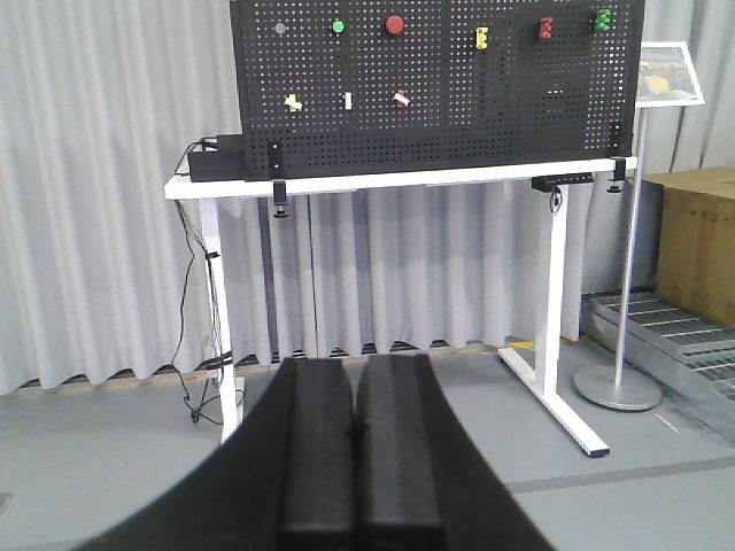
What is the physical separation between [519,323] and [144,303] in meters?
1.49

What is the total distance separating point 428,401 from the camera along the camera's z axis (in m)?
0.09

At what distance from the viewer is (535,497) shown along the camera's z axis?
1.49m

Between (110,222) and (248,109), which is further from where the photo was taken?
(110,222)

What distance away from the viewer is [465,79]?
53.00 inches

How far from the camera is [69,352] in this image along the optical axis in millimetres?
2126

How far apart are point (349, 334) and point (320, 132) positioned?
42.59 inches

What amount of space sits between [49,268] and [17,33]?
0.79 m

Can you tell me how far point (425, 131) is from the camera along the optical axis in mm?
1365

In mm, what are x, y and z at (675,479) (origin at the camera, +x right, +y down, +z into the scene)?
(870, 616, 1530)

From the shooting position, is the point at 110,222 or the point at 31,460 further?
the point at 110,222

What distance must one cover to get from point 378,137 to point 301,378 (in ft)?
4.21

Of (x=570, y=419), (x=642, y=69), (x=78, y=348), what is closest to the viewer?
(x=642, y=69)

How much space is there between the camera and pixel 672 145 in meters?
2.38

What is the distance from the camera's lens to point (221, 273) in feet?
5.30

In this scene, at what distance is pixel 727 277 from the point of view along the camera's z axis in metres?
1.92

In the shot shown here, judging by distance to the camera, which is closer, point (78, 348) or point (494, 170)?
point (494, 170)

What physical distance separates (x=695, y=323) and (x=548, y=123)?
1118mm

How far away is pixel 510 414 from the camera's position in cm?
187.7

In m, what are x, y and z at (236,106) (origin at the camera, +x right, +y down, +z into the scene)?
(-0.398, -0.494, 1.932)

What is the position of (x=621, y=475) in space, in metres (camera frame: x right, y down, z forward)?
(0.736, 0.616, 1.557)

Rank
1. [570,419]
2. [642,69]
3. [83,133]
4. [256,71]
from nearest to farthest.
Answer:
[256,71]
[642,69]
[570,419]
[83,133]

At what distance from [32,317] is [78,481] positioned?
678 millimetres
